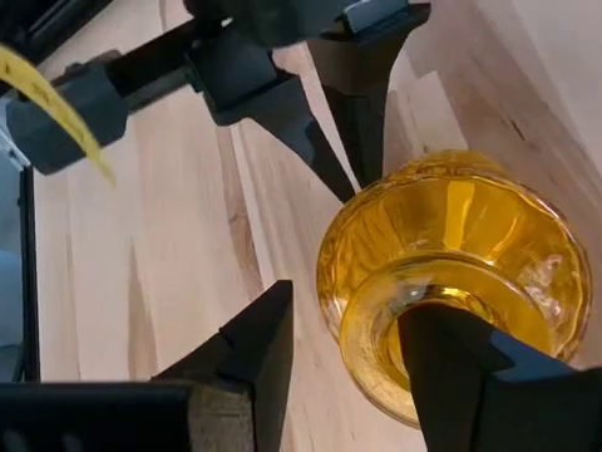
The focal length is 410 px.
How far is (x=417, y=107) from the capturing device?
21.6cm

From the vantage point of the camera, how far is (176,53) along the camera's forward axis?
0.133 m

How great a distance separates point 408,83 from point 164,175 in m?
0.185

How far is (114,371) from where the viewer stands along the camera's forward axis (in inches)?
11.55

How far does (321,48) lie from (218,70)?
1.99 inches

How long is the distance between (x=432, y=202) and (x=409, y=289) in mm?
27

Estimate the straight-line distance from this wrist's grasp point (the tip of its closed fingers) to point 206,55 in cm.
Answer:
8.5

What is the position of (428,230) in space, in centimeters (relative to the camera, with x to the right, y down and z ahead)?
(3.4, 0.1, 10.7)

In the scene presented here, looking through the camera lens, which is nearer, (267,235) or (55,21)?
(267,235)

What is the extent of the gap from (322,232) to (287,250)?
25 millimetres

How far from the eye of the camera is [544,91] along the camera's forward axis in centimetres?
18.7

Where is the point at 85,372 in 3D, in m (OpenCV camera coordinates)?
(-0.164, 0.111, 0.309)

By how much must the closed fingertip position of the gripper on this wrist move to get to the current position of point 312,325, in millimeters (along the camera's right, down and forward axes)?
(-5, 36, 115)

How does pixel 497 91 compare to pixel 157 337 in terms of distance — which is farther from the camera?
pixel 157 337

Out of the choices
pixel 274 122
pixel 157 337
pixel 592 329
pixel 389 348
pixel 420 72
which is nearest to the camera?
pixel 389 348

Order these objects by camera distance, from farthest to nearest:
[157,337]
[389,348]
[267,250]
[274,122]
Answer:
[157,337], [267,250], [274,122], [389,348]

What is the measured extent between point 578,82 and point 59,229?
38.9cm

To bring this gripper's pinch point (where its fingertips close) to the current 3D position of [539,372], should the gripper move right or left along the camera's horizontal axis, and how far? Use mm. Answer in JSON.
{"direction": "right", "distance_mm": 23}

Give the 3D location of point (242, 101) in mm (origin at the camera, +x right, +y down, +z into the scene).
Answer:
(-19, -40, 131)

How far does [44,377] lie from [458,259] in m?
0.362

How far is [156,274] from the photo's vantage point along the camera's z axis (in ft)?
0.951

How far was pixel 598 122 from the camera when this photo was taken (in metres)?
0.174

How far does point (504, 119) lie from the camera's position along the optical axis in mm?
193

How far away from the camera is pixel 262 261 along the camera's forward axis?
0.812 ft

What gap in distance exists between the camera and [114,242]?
0.319 meters

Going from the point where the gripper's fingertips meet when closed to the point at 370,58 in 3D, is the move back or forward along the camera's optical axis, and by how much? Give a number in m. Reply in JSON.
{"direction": "forward", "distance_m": 0.026}

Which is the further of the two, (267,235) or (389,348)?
(267,235)
